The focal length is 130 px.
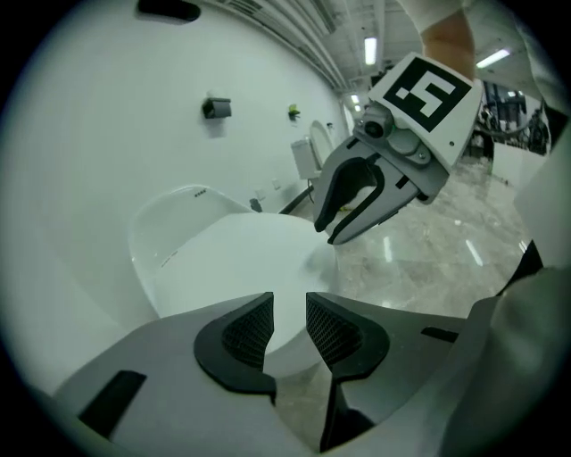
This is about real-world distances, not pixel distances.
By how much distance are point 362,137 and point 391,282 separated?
26.06 inches

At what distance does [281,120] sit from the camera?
4.279 feet

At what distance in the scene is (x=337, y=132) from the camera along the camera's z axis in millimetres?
3369

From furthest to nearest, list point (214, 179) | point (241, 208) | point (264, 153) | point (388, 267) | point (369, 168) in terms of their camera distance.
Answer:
1. point (264, 153)
2. point (214, 179)
3. point (388, 267)
4. point (241, 208)
5. point (369, 168)

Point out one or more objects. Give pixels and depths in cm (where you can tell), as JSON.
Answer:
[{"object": "bowl", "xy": [169, 223], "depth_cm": 35.9}, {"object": "lid", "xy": [240, 260]}]

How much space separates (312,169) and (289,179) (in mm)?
460

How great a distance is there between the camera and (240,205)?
0.49 meters

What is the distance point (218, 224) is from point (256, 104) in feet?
4.12

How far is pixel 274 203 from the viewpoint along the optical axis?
1.30 metres

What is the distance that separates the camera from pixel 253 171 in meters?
1.06

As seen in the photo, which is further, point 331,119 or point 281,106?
point 331,119

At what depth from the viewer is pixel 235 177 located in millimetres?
925

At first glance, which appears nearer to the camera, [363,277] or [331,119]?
[363,277]

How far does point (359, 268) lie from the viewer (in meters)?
0.64

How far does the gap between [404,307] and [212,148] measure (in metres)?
1.33

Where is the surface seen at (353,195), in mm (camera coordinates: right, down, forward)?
(90, -43, 175)

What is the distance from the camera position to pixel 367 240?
789 millimetres

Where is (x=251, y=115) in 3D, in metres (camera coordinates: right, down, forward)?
(-0.332, -0.966, 0.960)
